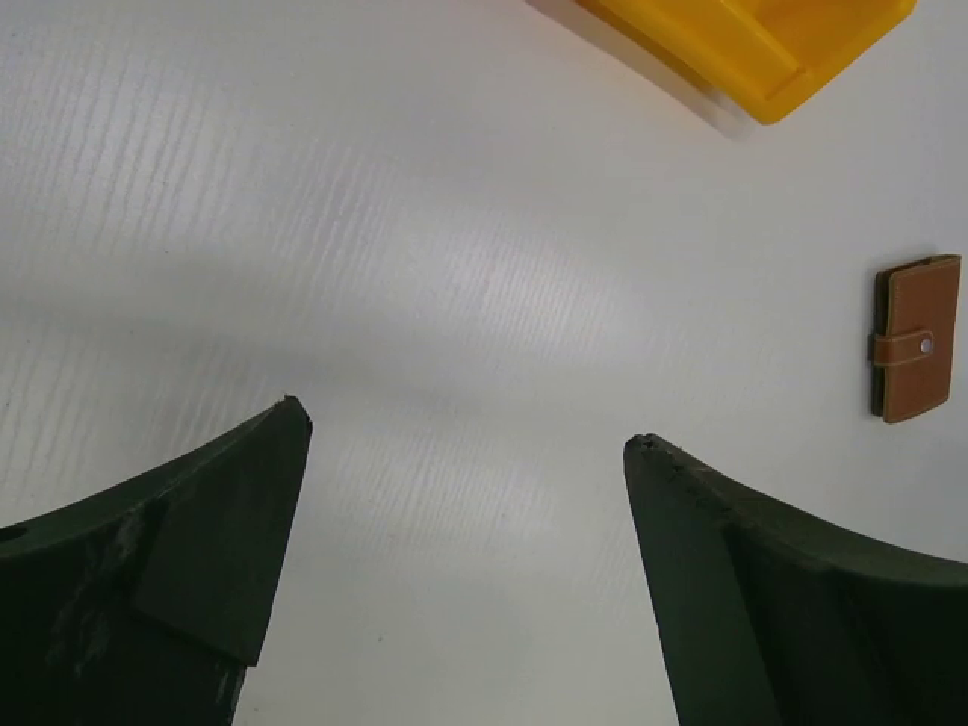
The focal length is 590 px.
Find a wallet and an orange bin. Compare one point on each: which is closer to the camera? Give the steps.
Wallet: pixel (915, 294), depth ≈ 38.3 cm
Orange bin: pixel (772, 53), depth ≈ 26.0 cm
Compare the depths: 26.0 < 38.3
Closer to the camera: orange bin
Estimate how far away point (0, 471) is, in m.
0.200
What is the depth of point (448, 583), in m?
0.287
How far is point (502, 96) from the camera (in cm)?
25.4
